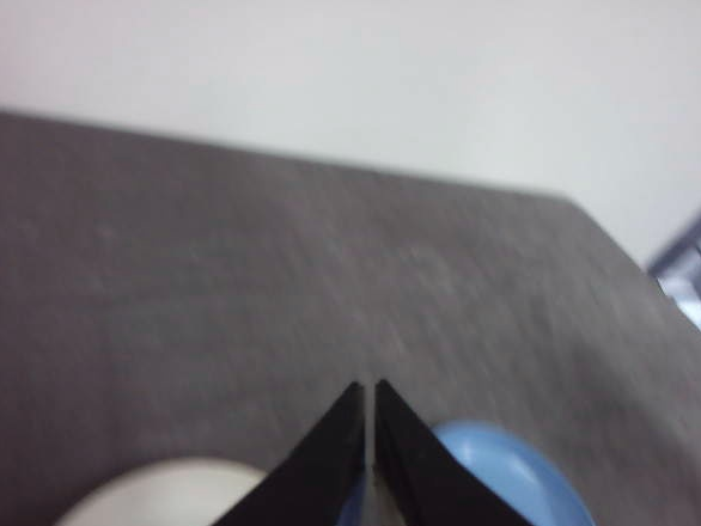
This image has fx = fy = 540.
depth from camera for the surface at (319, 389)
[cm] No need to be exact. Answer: 51
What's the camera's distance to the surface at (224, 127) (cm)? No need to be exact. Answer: 74
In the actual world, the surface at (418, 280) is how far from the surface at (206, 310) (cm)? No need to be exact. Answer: 30
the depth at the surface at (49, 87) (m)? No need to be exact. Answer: 0.62
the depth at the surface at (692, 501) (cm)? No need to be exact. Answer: 61
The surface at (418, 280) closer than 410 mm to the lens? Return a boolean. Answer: false
